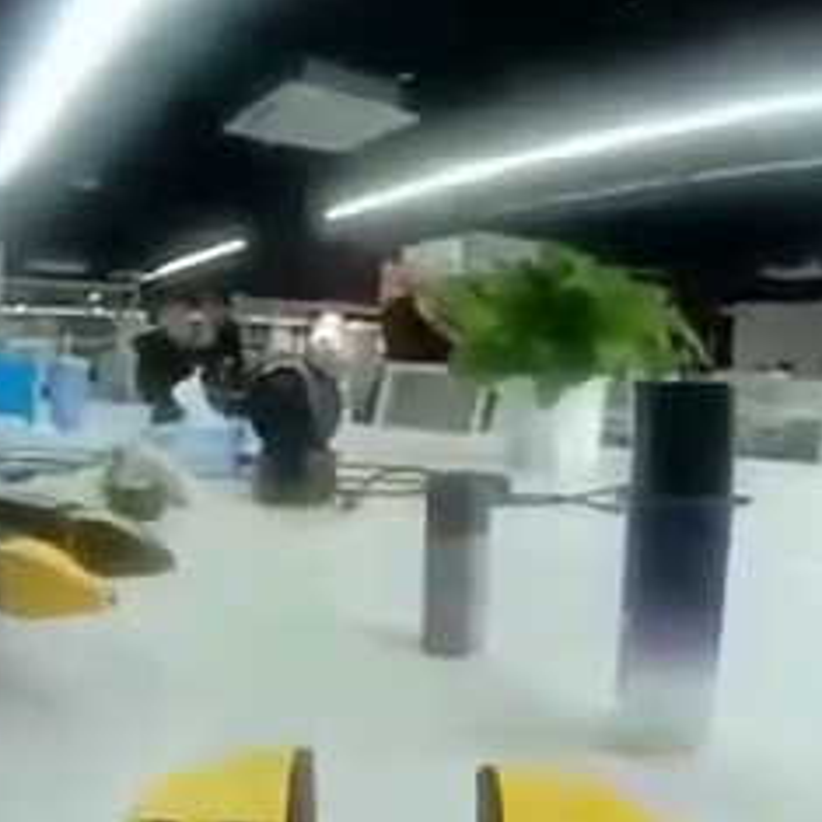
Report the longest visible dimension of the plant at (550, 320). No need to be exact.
The longest measurement of the plant at (550, 320) is around 31 centimeters.
